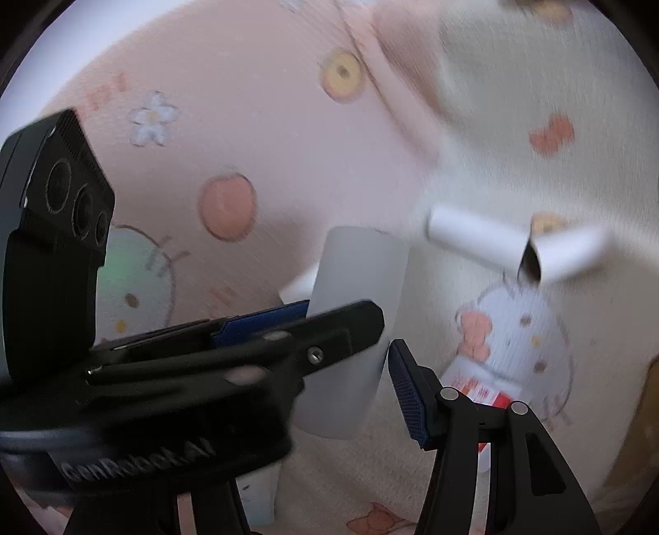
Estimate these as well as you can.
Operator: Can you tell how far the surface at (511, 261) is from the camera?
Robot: 183 millimeters
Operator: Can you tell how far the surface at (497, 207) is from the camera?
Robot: 243 millimeters
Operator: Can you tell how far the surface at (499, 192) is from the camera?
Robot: 248 millimeters
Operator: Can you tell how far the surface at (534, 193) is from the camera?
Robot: 215 millimeters
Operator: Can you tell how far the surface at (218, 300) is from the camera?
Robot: 245 millimeters
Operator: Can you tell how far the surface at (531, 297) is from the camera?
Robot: 171 millimeters
